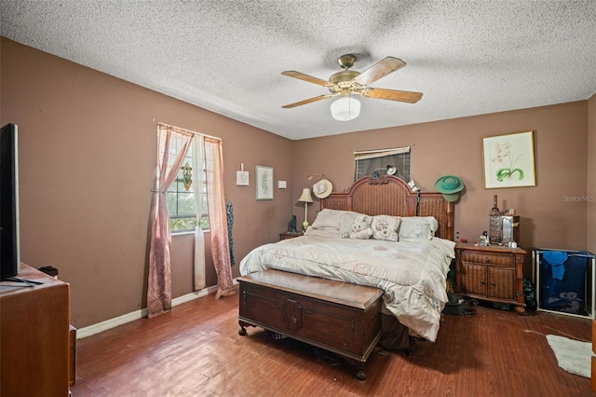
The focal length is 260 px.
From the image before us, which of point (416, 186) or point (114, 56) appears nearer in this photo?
point (114, 56)

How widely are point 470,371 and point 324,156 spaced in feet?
12.5

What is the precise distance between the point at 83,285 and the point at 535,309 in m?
4.91

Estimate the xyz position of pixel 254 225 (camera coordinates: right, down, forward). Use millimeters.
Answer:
(-739, 469, 4477)

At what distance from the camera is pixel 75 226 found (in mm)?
2428

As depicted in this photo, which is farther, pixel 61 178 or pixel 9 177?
pixel 61 178

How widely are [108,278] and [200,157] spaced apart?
172 centimetres

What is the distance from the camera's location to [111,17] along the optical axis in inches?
70.6

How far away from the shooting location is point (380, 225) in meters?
3.67

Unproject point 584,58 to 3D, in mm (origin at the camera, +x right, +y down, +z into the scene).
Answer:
(2449, -1199, 2244)

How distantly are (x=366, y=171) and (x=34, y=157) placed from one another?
13.7ft

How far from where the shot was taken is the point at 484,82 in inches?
107

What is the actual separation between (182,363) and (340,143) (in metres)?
4.04

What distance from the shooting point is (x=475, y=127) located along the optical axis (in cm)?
378

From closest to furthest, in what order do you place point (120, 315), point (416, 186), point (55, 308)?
point (55, 308)
point (120, 315)
point (416, 186)

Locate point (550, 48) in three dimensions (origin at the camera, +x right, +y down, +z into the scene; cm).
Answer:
(203, -120, 211)

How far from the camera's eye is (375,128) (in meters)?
4.51

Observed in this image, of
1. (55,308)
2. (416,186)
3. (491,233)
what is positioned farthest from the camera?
(416,186)

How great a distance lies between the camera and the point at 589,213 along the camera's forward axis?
3146 mm

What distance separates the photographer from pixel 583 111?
3189mm

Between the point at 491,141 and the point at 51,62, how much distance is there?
16.6 ft

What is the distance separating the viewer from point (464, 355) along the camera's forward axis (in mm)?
2219

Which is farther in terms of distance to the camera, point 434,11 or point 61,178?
point 61,178
